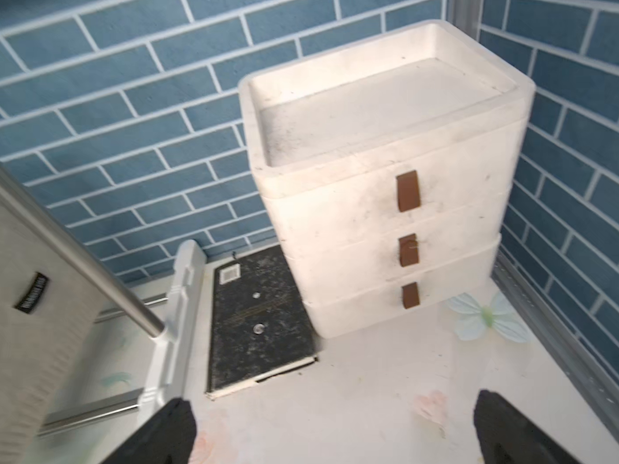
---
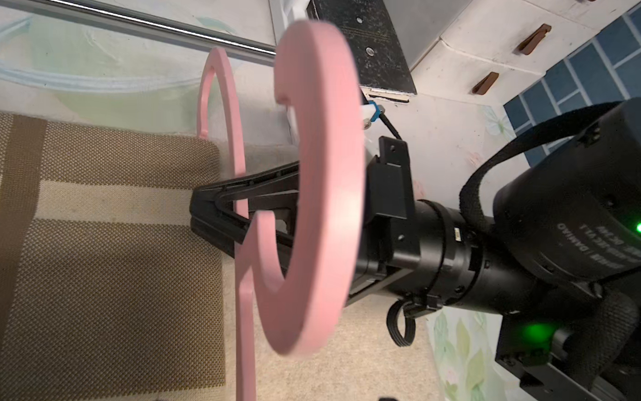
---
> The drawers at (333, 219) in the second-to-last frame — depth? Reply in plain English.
The camera sees the drawers at (333, 219) in the second-to-last frame at a depth of 11.5 in.
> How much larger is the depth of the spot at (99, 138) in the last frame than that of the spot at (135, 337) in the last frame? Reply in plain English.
Compared with the spot at (135, 337) in the last frame, the spot at (99, 138) in the last frame is farther from the lens by 1.8 in.
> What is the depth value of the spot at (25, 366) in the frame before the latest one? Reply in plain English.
Looking through the camera, the spot at (25, 366) in the frame before the latest one is about 13.5 in away.
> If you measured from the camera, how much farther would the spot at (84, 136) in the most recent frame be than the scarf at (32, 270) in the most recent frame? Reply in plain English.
The spot at (84, 136) in the most recent frame is farther from the camera than the scarf at (32, 270) in the most recent frame by 2.2 in.
